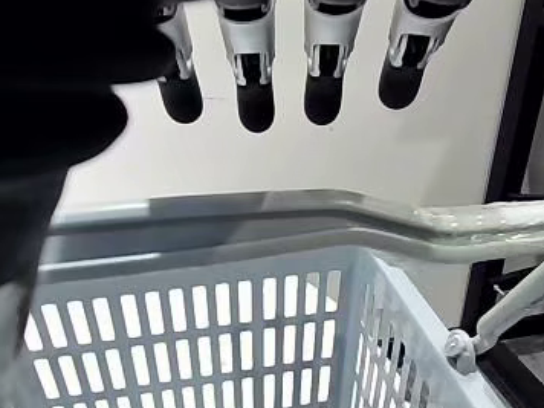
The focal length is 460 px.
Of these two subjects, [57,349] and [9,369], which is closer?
[9,369]

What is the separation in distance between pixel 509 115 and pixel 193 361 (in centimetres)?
73.8

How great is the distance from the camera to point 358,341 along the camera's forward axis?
0.338 meters

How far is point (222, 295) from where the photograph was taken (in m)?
0.318

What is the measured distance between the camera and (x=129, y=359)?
321mm

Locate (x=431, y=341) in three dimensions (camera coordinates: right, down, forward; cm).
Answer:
(8.1, 7.0, 24.3)

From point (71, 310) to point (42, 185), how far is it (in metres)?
0.259

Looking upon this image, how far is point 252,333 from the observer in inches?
13.09

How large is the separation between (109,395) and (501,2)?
0.787 m

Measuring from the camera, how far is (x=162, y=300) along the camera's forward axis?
0.303 m

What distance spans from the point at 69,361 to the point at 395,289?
220mm

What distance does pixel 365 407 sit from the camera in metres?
0.346

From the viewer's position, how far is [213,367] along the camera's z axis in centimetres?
34.2

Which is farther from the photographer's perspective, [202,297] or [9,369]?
[202,297]

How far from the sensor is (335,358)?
35.6cm

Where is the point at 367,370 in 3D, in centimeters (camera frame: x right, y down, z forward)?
(6.7, 11.7, 33.4)

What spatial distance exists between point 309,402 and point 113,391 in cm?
15.2

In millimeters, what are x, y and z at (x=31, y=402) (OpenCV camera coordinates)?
(-168, 138, 320)

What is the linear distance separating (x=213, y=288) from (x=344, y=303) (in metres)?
0.095

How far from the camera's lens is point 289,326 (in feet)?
1.103
